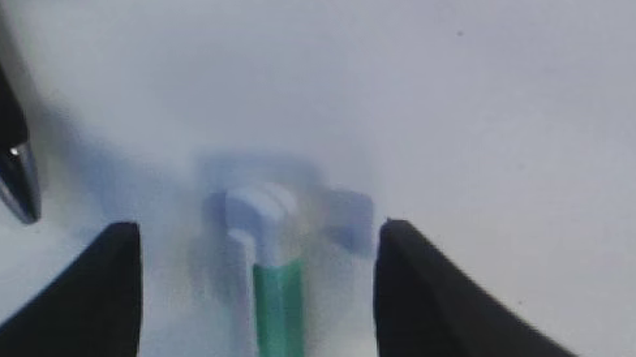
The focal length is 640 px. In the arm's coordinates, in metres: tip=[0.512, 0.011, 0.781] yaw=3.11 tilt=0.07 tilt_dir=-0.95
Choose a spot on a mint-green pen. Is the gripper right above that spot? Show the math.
Mint-green pen: at (262, 211)
Spot straight below the gripper: (259, 266)
Error right in the image ≈ 0.001 m
Error up in the image ≈ 0.013 m
Image right, in the arm's axes = (cos(yaw), sin(yaw)) = (cos(3.11), sin(3.11)) = (-1.000, 0.032)
Image up, in the arm's axes = (-sin(yaw), cos(yaw)) = (-0.032, -1.000)
Move = error right × image right + error up × image up = 0.001 × (-1.000, 0.032) + 0.013 × (-0.032, -1.000) = (-0.001, -0.013) m
Goal = tip + move = (0.512, 0.011) + (-0.001, -0.013) = (0.511, -0.002) m
Distance to move = √((-0.001)² + (-0.013)²) = 0.013 m
Lined up (within 0.02 m)? 0.013 < 0.02, so yes
